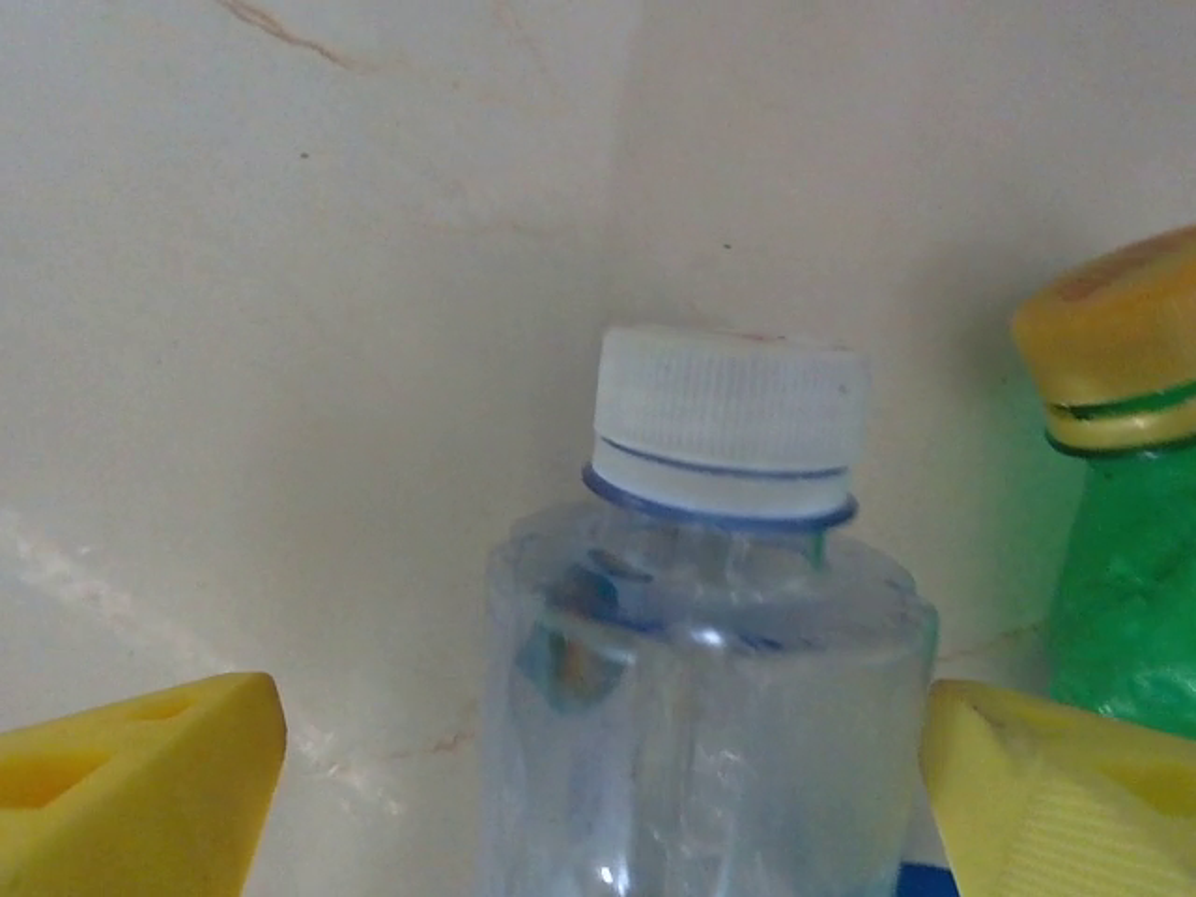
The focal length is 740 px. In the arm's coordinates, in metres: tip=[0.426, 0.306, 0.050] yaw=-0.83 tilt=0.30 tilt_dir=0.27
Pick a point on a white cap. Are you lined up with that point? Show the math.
White cap: pixel (729, 425)
Going straight down, the gripper lands at: (604, 710)
Error right in the picture ~ 0.011 m
Error up in the picture ~ 0.039 m
Picture right, in the arm's axes = (cos(yaw), sin(yaw)) = (cos(-0.83), sin(-0.83)) = (0.675, -0.738)
Picture up, in the arm's axes = (-sin(yaw), cos(yaw)) = (0.738, 0.675)
Move = error right * picture right + error up * picture up = 0.011 * (0.675, -0.738) + 0.039 * (0.738, 0.675) = (0.036, 0.018) m
Goal = tip + move = (0.426, 0.306) + (0.036, 0.018) = (0.462, 0.324) m
Distance to move = sqrt(0.036**2 + 0.018**2) = 0.040 m
Lined up (within 0.02 m)? 0.040 >= 0.02, so no
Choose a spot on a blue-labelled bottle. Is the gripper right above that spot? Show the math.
Blue-labelled bottle: pixel (712, 662)
Going straight down, the gripper lands at: (604, 710)
Error right in the picture ~ 0.009 m
Error up in the picture ~ 0.015 m
Picture right, in the arm's axes = (cos(yaw), sin(yaw)) = (cos(-0.83), sin(-0.83)) = (0.675, -0.738)
Picture up, in the arm's axes = (-sin(yaw), cos(yaw)) = (0.738, 0.675)
Move = error right * picture right + error up * picture up = 0.009 * (0.675, -0.738) + 0.015 * (0.738, 0.675) = (0.017, 0.003) m
Goal = tip + move = (0.426, 0.306) + (0.017, 0.003) = (0.443, 0.309) m
Distance to move = sqrt(0.017**2 + 0.003**2) = 0.017 m
Lined up (within 0.02 m)? 0.017 < 0.02, so yes
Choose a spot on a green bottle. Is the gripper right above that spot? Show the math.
Green bottle: pixel (1107, 337)
Going straight down, the gripper lands at: (604, 710)
Error right in the picture ~ 0.063 m
Error up in the picture ~ 0.047 m
Picture right, in the arm's axes = (cos(yaw), sin(yaw)) = (cos(-0.83), sin(-0.83)) = (0.675, -0.738)
Picture up, in the arm's axes = (-sin(yaw), cos(yaw)) = (0.738, 0.675)
Move = error right * picture right + error up * picture up = 0.063 * (0.675, -0.738) + 0.047 * (0.738, 0.675) = (0.077, -0.015) m
Goal = tip + move = (0.426, 0.306) + (0.077, -0.015) = (0.503, 0.291) m
Distance to move = sqrt(0.077**2 + (-0.015)**2) = 0.078 m
Lined up (within 0.02 m)? 0.078 >= 0.02, so no
